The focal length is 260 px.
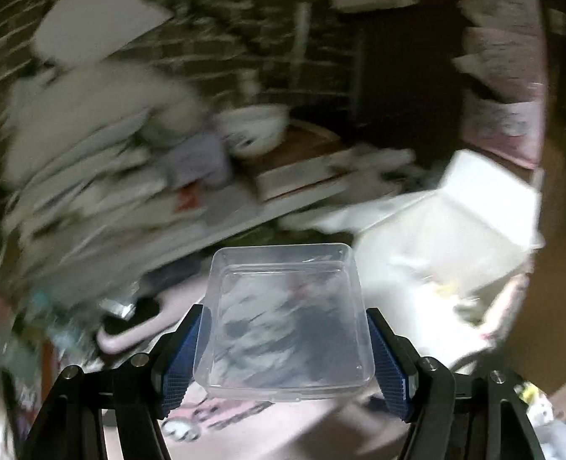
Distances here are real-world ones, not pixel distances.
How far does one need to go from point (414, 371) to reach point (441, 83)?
632 mm

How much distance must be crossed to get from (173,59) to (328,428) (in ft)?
2.262

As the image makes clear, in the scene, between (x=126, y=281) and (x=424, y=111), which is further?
(x=424, y=111)

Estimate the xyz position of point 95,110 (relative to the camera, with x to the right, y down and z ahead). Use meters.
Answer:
(-0.280, -0.184, 0.282)

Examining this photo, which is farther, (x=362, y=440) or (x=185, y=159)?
(x=185, y=159)

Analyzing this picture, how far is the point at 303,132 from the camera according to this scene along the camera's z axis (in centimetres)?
43.7

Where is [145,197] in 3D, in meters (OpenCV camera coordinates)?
(-0.178, -0.044, 0.301)

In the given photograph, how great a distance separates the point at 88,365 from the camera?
0.686ft

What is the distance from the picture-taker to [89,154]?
24.3cm

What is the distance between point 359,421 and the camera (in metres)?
0.194

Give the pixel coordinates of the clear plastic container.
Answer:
(286, 323)

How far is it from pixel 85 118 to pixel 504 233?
579mm

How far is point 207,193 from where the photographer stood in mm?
372

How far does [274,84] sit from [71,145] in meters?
0.512

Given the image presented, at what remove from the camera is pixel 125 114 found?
0.312 meters

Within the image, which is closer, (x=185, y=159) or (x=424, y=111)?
(x=185, y=159)

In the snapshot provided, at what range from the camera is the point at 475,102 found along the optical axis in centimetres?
36.1

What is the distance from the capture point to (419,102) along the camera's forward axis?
1.722ft
